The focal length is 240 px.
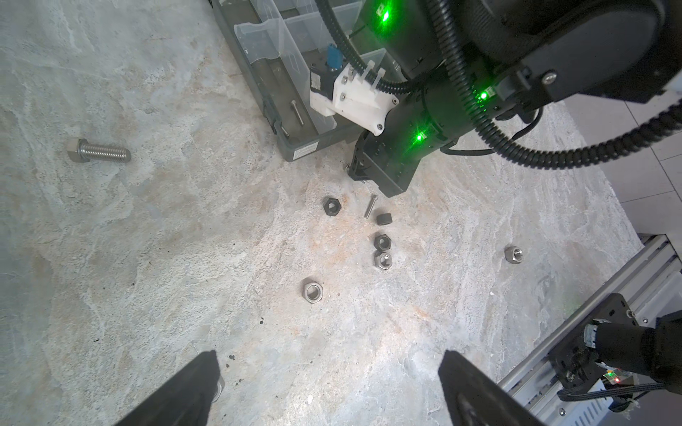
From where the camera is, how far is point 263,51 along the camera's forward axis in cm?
33.1

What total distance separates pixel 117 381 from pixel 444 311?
391mm

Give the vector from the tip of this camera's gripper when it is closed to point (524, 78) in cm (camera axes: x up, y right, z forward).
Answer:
(12.9, 11.2, 4.3)

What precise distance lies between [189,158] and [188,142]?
19mm

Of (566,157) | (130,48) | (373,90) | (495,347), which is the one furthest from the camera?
(495,347)

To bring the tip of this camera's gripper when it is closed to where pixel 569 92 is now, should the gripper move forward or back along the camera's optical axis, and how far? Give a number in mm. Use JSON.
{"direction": "forward", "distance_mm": 42}

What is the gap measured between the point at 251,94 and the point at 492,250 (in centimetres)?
42.8

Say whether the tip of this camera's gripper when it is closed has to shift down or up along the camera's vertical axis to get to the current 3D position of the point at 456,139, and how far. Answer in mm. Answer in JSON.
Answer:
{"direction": "up", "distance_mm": 117}

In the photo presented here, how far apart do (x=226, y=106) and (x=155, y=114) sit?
0.269ft

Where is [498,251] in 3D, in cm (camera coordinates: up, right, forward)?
(-4.0, 27.4, 39.1)

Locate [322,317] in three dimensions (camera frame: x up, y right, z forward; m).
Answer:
(-0.108, -0.010, 0.299)

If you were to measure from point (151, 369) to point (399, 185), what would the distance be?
30.5cm

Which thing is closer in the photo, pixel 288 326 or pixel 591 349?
pixel 288 326

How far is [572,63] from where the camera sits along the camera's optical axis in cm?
12.8

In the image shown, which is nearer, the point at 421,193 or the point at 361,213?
the point at 361,213

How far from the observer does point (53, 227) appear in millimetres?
245

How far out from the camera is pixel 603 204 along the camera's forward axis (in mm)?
483

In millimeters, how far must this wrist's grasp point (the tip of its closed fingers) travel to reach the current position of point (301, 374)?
221

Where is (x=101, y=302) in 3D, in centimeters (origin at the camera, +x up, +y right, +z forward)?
(-7.3, -23.4, 24.4)

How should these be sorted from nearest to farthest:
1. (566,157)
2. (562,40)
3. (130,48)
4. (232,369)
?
(562,40)
(566,157)
(232,369)
(130,48)

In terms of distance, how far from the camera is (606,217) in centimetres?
47.8

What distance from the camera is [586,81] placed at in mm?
130

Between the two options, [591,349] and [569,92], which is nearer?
[569,92]

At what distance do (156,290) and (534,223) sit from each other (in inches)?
22.77

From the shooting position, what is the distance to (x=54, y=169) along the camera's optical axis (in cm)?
25.4

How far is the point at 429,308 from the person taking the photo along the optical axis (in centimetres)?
33.9

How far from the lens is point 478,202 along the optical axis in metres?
0.40
